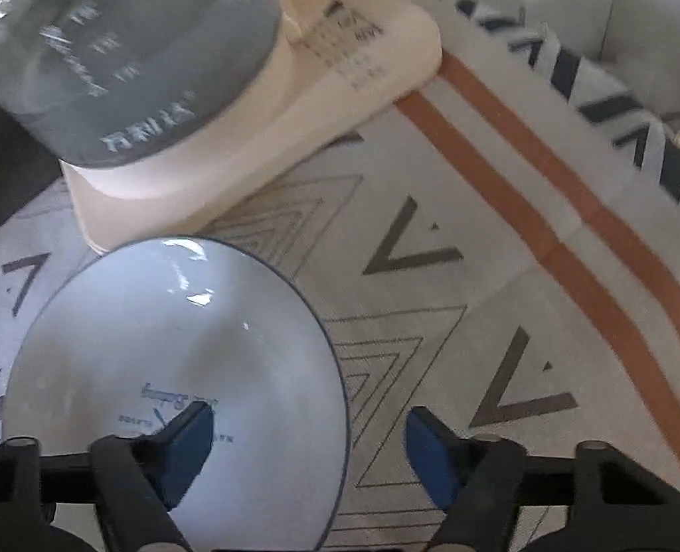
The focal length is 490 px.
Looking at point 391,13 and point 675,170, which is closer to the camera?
point 675,170

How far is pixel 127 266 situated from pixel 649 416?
0.250m

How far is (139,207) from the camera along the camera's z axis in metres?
0.240

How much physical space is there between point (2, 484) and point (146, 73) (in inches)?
6.25

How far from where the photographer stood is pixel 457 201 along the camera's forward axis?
0.772 feet

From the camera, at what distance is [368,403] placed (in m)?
0.206

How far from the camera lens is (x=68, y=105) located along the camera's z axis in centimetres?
17.4

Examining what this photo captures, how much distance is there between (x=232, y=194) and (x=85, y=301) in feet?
0.303

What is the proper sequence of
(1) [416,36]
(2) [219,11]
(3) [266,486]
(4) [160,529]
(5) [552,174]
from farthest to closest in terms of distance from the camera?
(1) [416,36] > (5) [552,174] > (3) [266,486] > (2) [219,11] > (4) [160,529]

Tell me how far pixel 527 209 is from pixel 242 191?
0.140 m

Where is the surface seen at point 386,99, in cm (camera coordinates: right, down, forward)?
(2.5, -9.3, 25.0)

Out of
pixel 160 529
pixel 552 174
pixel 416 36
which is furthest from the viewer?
pixel 416 36

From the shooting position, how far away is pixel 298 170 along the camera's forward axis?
10.13 inches

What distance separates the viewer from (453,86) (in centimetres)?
26.2

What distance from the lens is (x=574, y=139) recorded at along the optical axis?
236 mm

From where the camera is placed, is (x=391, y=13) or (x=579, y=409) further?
(x=391, y=13)

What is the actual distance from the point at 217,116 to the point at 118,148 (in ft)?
0.156

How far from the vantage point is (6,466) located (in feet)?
0.234

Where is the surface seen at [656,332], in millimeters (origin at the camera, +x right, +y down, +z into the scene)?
(144, 24, 191)

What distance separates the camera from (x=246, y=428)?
8.33 inches

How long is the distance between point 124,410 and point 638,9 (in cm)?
95.6

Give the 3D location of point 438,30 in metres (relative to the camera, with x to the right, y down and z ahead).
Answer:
(0.057, -0.138, 0.252)

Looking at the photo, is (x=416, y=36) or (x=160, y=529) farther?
(x=416, y=36)
